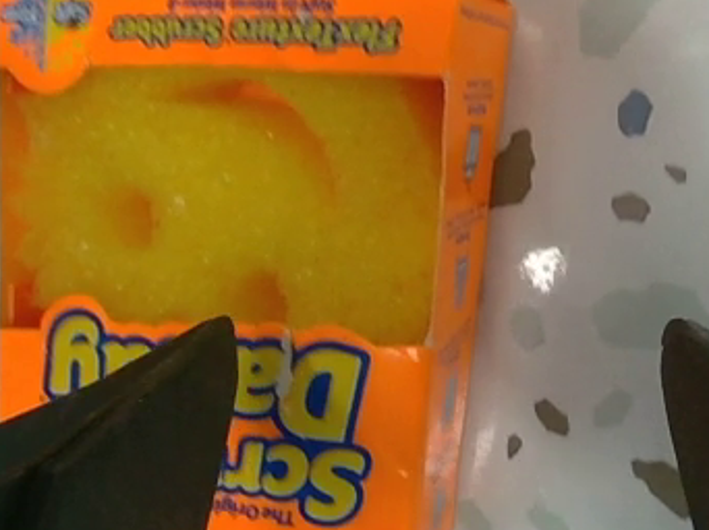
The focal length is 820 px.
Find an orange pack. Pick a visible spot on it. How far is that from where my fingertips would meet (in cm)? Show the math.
Where the fingertips would meet: pixel (446, 340), depth ≈ 14.9 cm
Orange pack: pixel (251, 137), depth ≈ 15.9 cm
Forward = object depth - fingertip depth = 15.9 - 14.9 = 1.0 cm
Right of the fingertips ≈ -3.8 cm
Down from the fingertips ≈ -3.8 cm
Straight-line distance = sqrt(forward^2 + right^2 + down^2) = sqrt(1.0^2 + (-3.8)^2 + (-3.8)^2) = 5.5 cm
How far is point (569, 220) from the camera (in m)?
0.185
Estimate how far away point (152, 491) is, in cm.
10.7
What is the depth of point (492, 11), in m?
0.163
